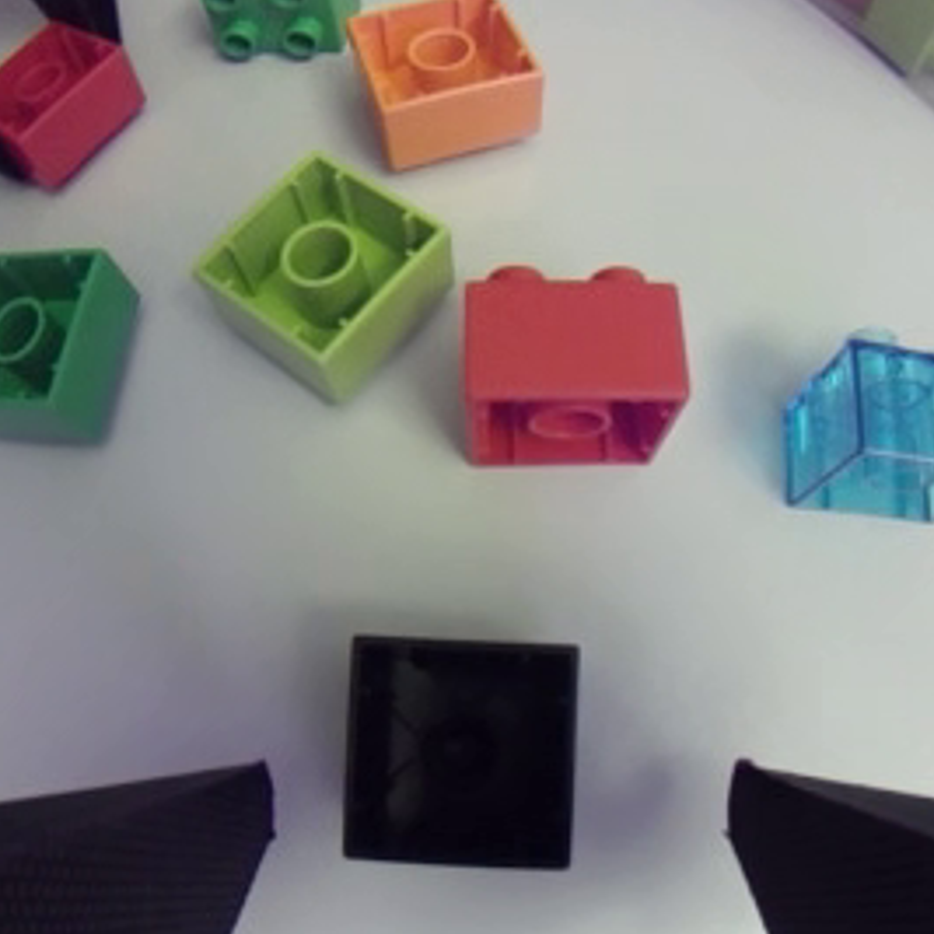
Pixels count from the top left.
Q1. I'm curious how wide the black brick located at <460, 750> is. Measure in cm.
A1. 3.1

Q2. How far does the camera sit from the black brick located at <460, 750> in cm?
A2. 11.0

